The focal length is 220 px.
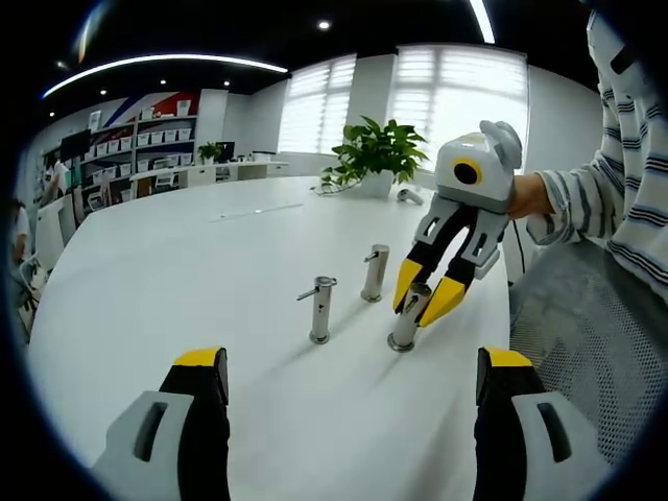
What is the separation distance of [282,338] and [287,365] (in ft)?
0.104

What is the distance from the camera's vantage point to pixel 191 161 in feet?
11.792

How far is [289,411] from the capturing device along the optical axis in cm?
12.2

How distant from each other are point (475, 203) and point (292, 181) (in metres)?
1.076

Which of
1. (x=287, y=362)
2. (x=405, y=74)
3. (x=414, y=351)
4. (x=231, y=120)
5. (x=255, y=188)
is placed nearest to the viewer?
(x=287, y=362)

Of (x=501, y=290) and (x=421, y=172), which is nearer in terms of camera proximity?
(x=501, y=290)

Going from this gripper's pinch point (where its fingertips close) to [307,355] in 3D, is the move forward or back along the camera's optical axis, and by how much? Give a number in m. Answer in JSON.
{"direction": "forward", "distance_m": 0.057}

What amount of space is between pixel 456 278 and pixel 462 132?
2529 mm

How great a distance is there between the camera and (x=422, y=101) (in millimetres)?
2081

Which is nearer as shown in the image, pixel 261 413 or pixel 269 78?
pixel 261 413

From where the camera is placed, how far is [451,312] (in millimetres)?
253

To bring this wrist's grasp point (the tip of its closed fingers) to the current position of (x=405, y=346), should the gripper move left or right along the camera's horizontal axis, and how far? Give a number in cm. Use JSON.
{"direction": "right", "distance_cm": 4.9}

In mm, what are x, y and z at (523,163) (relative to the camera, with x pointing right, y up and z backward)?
(1818, 955, -1621)

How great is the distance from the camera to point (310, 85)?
9.975 ft

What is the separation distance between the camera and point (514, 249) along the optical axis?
6.274ft

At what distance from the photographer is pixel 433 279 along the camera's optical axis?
1.070 ft

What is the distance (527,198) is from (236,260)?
0.389 meters

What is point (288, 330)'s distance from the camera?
0.643ft

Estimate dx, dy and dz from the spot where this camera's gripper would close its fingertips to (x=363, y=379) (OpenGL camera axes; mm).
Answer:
(8, -41, -42)

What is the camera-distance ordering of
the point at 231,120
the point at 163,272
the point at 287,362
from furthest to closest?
the point at 231,120
the point at 163,272
the point at 287,362

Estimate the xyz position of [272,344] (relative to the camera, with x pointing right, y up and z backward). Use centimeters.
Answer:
(-6.7, -7.9, -17.6)

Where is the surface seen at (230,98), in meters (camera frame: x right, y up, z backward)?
(-2.830, 3.729, -3.722)

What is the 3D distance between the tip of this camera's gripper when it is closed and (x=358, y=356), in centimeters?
7.1

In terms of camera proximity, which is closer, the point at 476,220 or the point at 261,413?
the point at 261,413

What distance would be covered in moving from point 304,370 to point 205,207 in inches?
22.80

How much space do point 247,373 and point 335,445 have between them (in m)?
0.087

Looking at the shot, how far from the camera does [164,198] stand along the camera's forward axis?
0.599 m
